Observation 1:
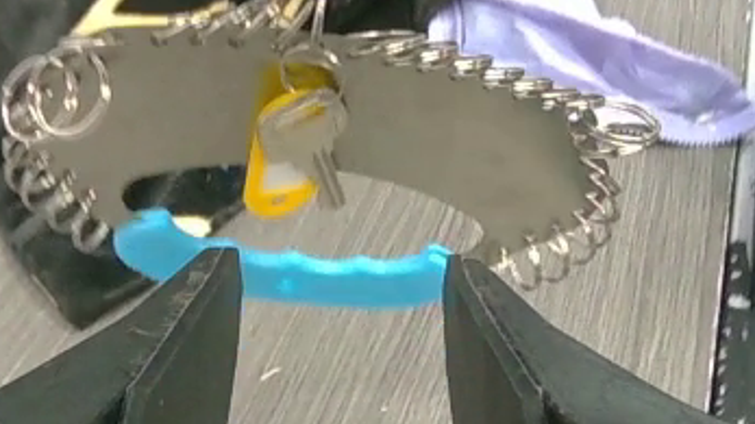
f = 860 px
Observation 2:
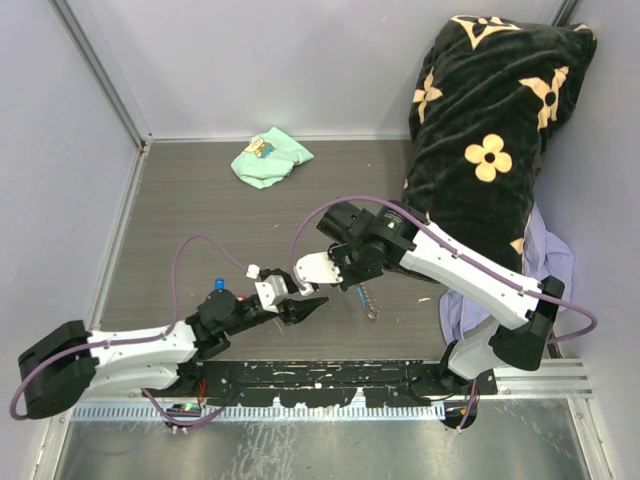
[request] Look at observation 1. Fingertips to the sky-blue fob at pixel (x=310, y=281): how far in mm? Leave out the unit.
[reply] 104
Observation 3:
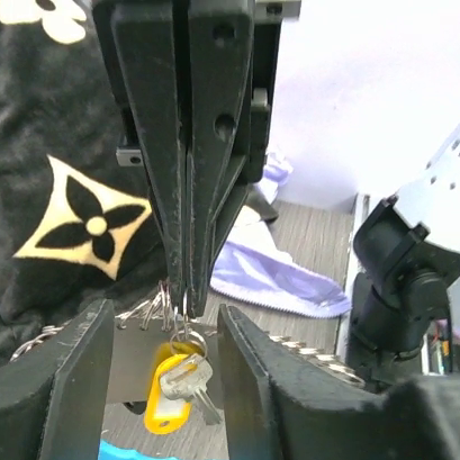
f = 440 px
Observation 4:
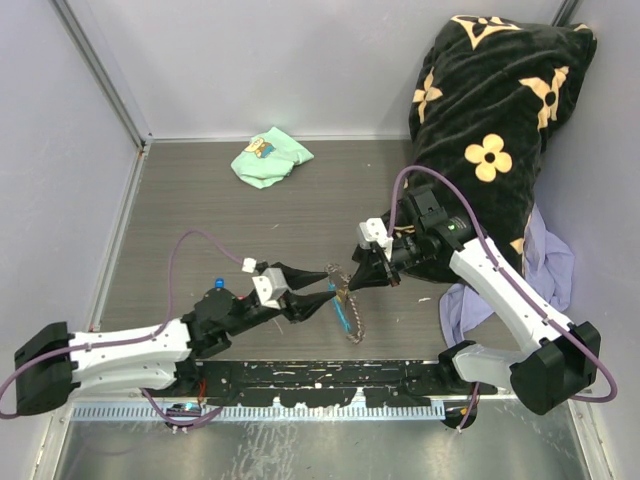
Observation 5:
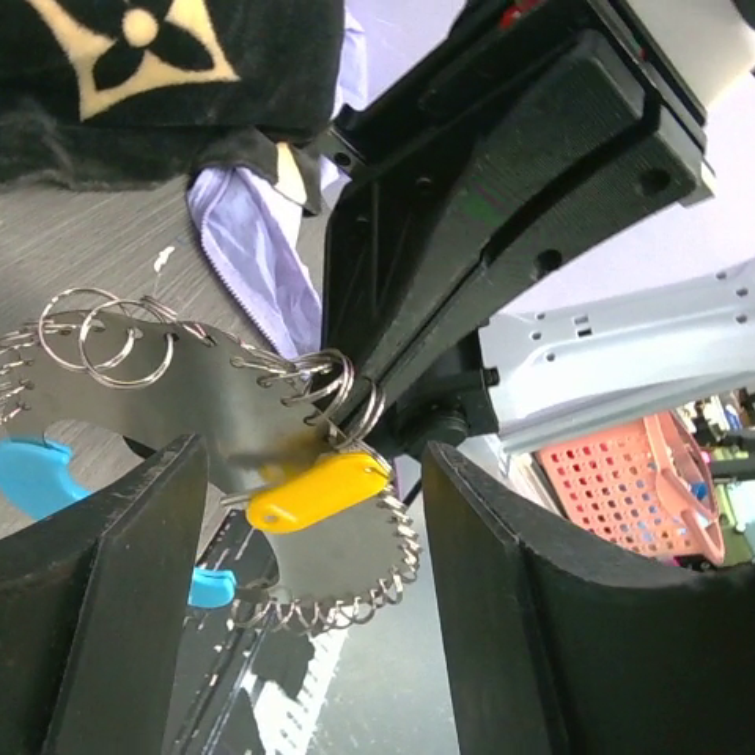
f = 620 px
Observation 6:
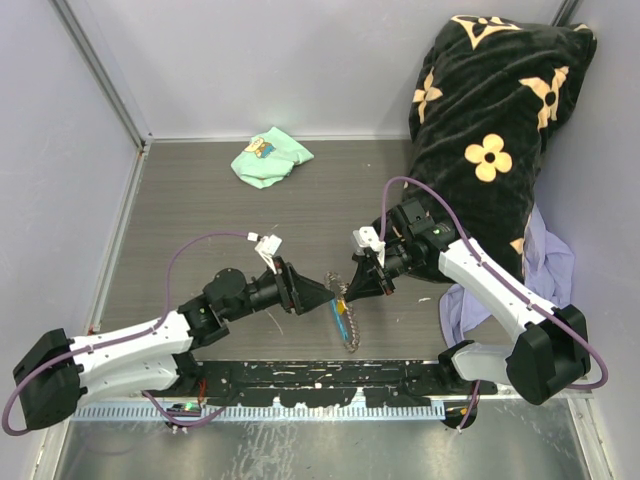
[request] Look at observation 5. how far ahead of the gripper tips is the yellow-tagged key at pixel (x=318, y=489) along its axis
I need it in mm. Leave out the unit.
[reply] 11
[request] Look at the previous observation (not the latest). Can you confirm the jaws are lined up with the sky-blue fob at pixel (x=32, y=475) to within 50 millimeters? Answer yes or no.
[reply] No
